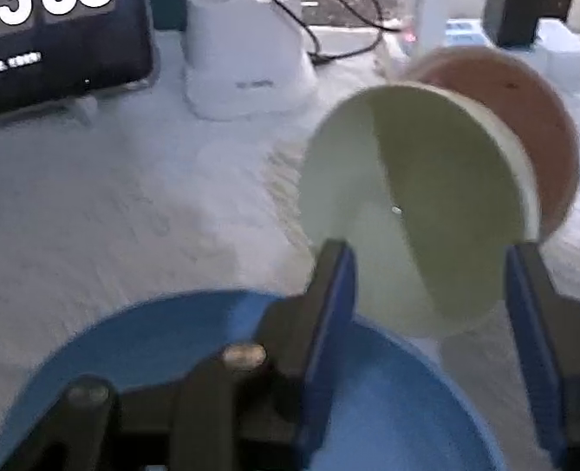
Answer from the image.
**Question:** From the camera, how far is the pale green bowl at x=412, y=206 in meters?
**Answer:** about 0.290 metres

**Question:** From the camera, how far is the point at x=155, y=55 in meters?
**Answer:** about 0.389 metres

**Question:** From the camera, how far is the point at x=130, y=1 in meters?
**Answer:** about 0.368 metres

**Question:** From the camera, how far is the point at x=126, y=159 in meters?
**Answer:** about 0.351 metres

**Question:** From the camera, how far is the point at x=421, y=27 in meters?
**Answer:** about 0.369 metres

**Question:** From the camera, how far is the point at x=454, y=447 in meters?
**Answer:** about 0.193 metres

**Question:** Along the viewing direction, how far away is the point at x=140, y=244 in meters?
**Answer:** about 0.305 metres

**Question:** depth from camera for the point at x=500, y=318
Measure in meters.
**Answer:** about 0.261 metres

